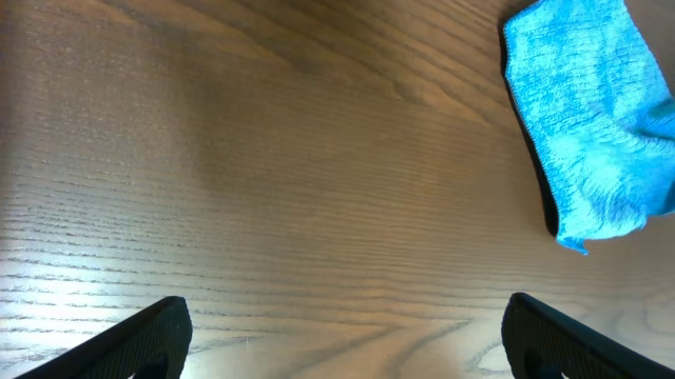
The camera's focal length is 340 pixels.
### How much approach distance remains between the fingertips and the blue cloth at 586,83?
27.8cm

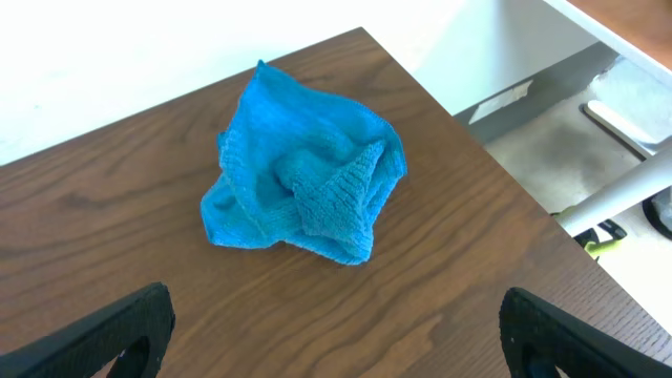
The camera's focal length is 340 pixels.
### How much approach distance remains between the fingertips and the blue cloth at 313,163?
20.1cm

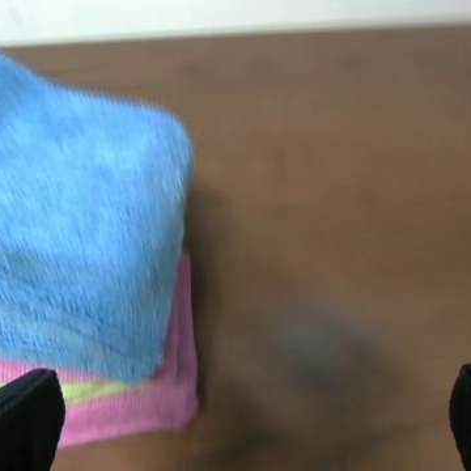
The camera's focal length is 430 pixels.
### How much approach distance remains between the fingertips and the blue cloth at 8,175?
11.6cm

